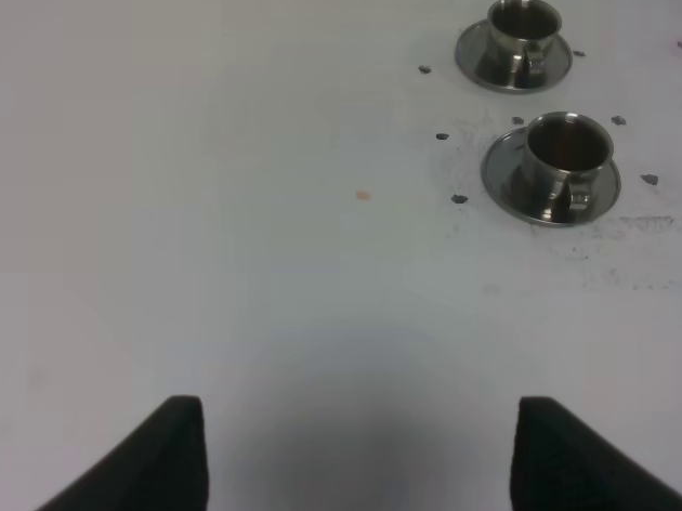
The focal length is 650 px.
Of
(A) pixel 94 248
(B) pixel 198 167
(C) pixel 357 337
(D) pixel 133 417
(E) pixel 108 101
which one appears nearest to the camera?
(D) pixel 133 417

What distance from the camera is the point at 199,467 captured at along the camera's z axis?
0.386 feet

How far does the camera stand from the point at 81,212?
0.460 meters

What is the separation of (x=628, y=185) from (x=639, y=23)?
0.646 feet

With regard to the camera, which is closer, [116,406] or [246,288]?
[116,406]

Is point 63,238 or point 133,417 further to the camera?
point 63,238

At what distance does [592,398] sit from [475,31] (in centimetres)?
32.2

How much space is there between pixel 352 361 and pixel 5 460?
199 mm

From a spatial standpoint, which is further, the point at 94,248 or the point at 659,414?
the point at 94,248

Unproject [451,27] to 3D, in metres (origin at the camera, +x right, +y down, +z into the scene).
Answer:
(0.097, -0.200, 0.579)

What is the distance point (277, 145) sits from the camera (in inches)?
19.59

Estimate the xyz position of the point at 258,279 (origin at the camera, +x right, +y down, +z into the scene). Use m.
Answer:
(-0.054, 0.016, 0.429)

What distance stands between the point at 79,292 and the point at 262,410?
0.476 ft

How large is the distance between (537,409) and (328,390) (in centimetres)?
28.3

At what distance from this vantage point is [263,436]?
0.371 meters

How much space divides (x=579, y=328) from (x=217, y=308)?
22.8 cm

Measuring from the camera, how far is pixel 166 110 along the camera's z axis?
0.517m

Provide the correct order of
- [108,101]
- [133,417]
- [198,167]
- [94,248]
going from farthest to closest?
[108,101]
[198,167]
[94,248]
[133,417]

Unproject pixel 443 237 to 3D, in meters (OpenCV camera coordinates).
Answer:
(0.070, -0.012, 0.449)

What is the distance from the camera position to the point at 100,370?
15.47 inches

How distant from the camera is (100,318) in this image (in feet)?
1.354

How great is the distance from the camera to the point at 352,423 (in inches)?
14.76

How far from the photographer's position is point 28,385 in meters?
0.388
